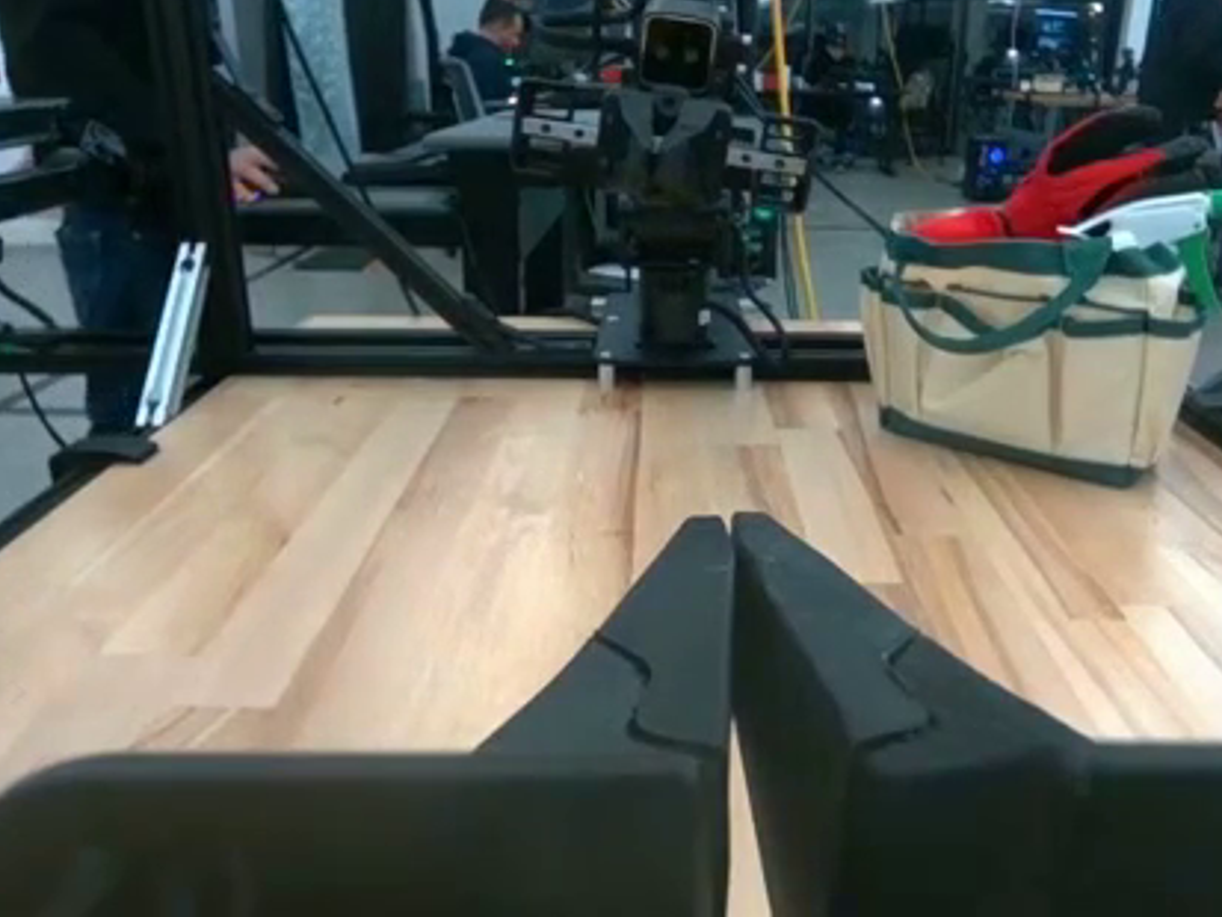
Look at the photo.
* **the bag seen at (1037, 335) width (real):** 13.5 centimetres
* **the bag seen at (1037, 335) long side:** 19.5 centimetres
